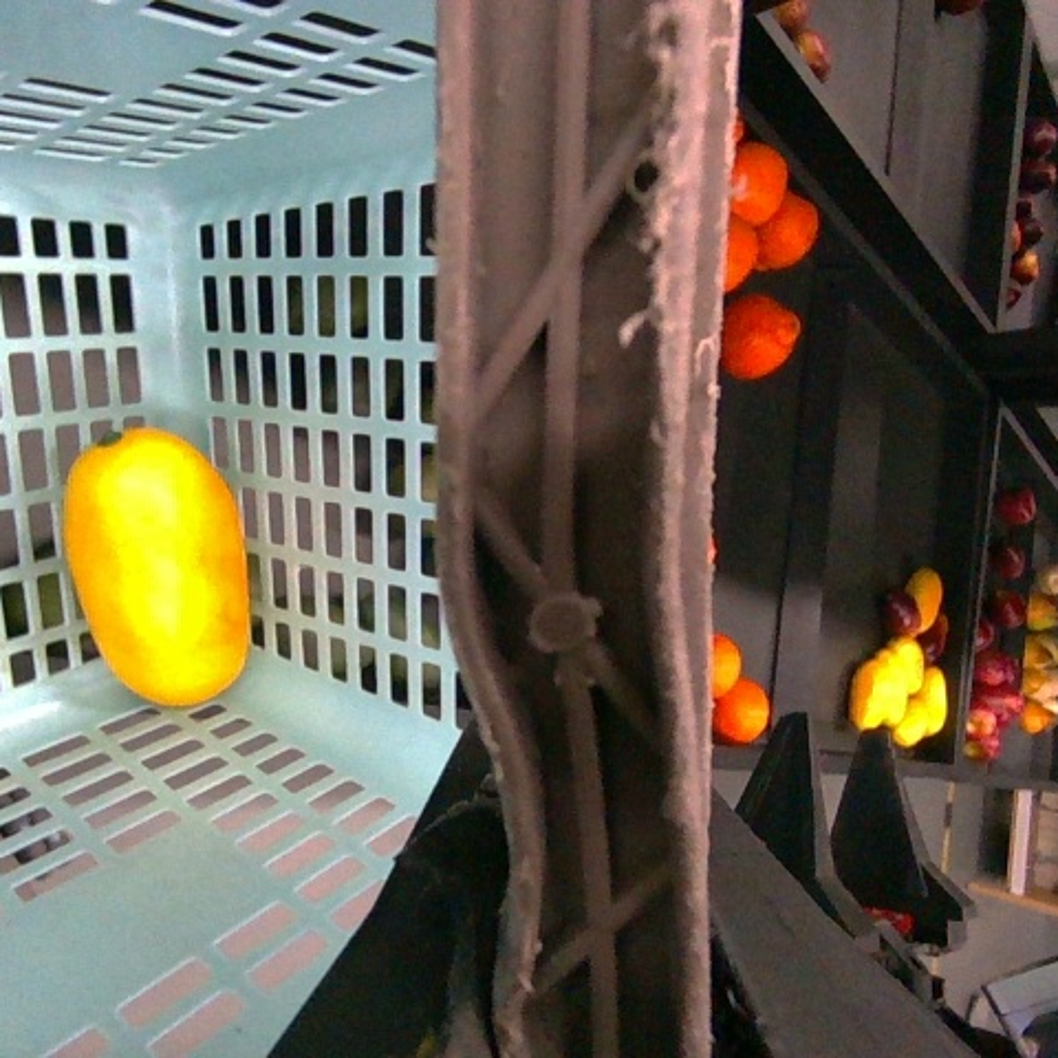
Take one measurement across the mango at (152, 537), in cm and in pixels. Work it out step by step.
True span ~ 10.3 cm
Endpoints: (131, 428), (187, 707)
Span in pixels = sqrt((187 - 131)**2 + (707 - 428)**2) = 285 px
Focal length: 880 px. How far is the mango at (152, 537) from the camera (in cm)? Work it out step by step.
Depth = focal length * true span / span in pixels = 880 * 10.3 / 285 = 31.8 cm
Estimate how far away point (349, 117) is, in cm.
25.7
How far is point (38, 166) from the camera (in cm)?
28.8
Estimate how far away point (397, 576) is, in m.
0.312
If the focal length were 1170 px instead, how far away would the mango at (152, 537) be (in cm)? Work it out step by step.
Depth = focal length * true span / span in pixels = 1170 * 10.3 / 285 = 42.3 cm
